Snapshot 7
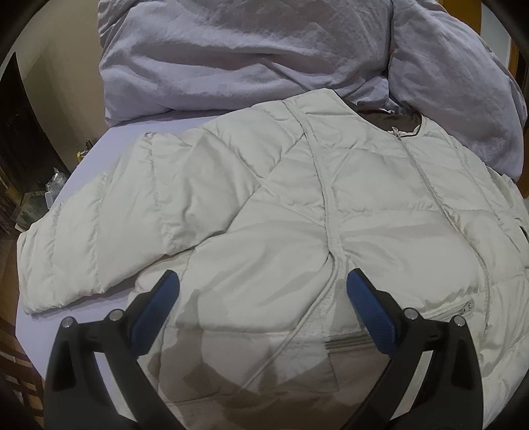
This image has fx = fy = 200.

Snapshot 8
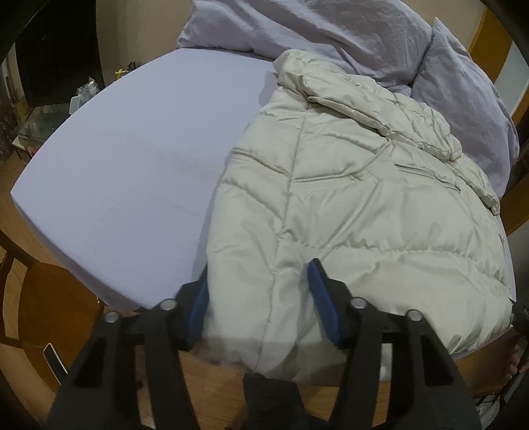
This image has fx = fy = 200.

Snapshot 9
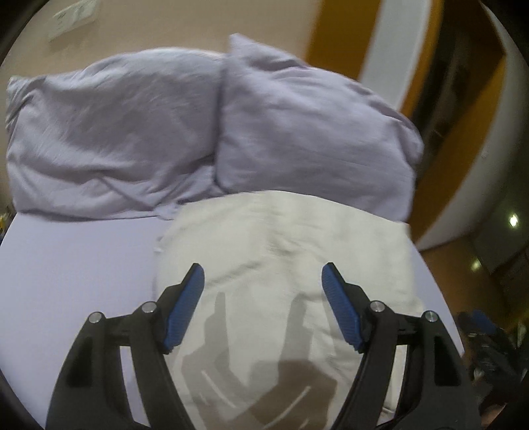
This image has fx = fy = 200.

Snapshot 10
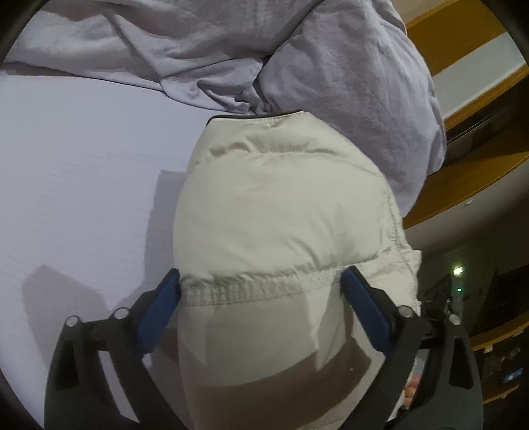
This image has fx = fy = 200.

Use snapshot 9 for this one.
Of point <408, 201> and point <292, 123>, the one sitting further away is point <408, 201>.
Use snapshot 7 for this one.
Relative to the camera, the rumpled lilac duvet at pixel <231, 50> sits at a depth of 247 millimeters.
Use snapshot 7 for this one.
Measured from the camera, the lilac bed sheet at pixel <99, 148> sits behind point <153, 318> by 232 millimeters.
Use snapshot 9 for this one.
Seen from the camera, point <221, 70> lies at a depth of 306 millimeters.
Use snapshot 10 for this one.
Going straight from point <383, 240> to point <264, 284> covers 91 millimeters.
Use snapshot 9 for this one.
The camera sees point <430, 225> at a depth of 1137 millimeters.
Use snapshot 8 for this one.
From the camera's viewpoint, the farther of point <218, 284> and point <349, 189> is point <349, 189>.
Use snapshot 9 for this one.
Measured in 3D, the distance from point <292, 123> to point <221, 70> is 170 millimeters.
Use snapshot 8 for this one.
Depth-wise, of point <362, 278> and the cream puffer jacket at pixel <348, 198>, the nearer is point <362, 278>.
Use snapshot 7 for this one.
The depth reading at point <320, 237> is 147 millimeters.
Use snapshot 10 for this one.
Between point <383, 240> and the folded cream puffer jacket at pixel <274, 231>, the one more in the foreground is the folded cream puffer jacket at pixel <274, 231>.
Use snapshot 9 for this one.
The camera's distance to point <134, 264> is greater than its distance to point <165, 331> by 206 millimeters.
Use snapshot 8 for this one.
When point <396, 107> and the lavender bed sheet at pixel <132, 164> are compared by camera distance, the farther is point <396, 107>.
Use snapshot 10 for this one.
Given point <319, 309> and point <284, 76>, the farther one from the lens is point <284, 76>.
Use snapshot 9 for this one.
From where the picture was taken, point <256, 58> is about 294 millimeters away.
